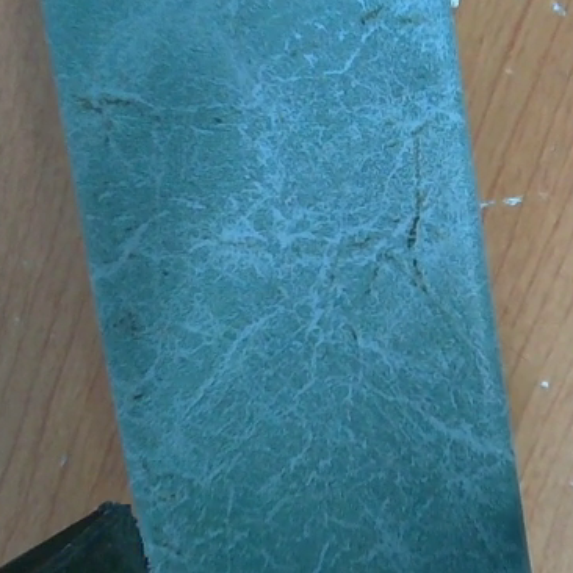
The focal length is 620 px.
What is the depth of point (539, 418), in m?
0.130
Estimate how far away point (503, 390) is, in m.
0.097
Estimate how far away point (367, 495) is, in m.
0.099
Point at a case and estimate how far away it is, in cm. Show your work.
Pixel: (290, 317)
Edge pixels: (105, 343), (487, 287)
Span in the image = √((487 - 105)² + (343 - 287)²) = 386 px
Real span ≈ 6.3 cm
Distance from the camera = focal length · real span / span in the image = 620 · 6.3 / 386 = 10.1 cm
